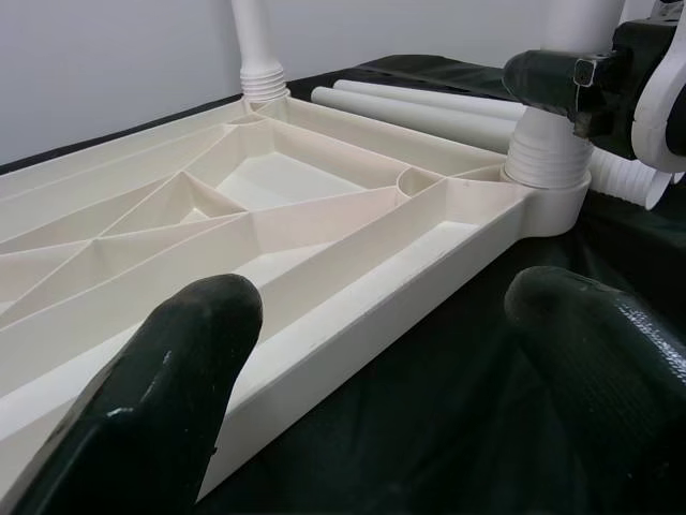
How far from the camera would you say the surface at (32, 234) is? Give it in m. 0.252 m or so.
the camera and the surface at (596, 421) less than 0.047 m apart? No
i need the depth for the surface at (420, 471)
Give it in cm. Roughly 16.3 cm.
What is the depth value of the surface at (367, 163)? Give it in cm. About 30.1 cm from the camera.
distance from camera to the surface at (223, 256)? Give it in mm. Roughly 228 mm.
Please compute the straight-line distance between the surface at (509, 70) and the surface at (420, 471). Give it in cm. That's roughly 19.5 cm.
